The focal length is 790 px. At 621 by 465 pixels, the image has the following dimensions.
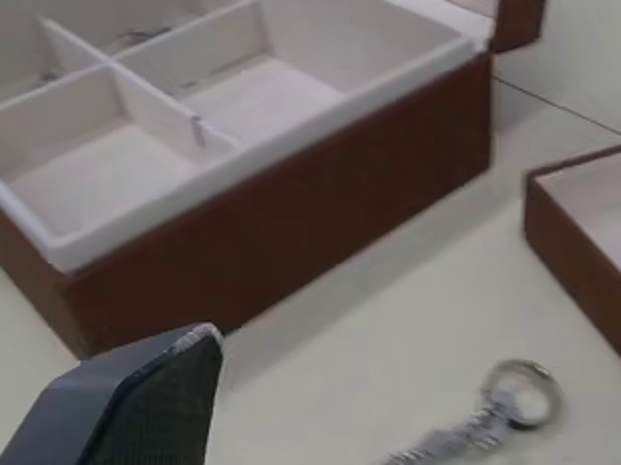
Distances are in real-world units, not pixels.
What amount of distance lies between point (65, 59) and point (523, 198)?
0.760 feet

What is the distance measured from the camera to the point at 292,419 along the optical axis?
225mm

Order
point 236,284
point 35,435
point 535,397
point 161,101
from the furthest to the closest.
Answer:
point 161,101 → point 236,284 → point 535,397 → point 35,435

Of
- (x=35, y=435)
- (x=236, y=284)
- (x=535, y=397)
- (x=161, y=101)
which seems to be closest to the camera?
(x=35, y=435)

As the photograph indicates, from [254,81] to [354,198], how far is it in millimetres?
132

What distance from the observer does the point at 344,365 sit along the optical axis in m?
0.24

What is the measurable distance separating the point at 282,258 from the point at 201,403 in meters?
0.17

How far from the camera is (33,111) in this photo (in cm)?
34.6

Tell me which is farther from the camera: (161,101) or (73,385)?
(161,101)

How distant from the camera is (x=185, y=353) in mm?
88

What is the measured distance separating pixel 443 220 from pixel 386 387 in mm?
84

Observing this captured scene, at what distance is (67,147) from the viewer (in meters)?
0.35

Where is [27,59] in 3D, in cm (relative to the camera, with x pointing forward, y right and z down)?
(40.1, -13.2, -8.1)

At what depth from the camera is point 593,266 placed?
22.8 centimetres

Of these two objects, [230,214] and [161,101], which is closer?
[230,214]

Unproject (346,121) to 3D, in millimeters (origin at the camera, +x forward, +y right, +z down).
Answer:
(260, 12, -36)

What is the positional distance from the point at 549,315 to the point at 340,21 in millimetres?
168

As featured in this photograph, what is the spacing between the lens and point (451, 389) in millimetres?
225

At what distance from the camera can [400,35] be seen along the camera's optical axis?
0.32 metres

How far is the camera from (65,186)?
1.091 ft

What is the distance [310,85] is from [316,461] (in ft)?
0.68

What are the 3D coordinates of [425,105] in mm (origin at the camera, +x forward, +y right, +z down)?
(276, 41, -44)
